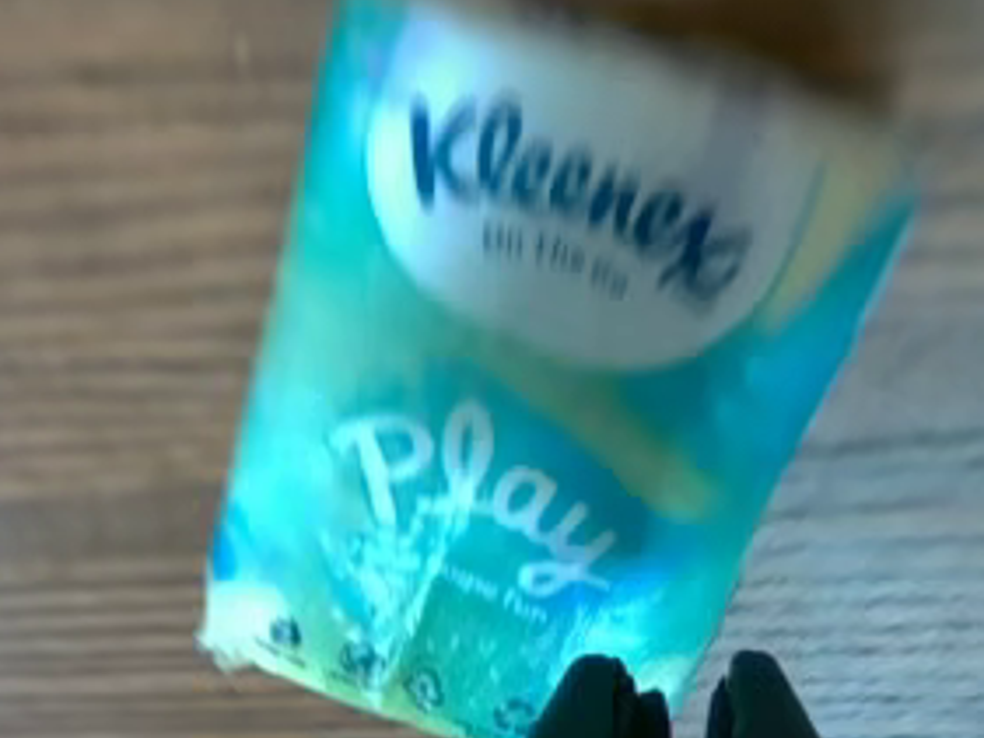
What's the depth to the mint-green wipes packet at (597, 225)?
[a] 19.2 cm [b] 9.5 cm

[b] 9.5 cm

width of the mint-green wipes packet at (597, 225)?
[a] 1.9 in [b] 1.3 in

[a] 1.9 in

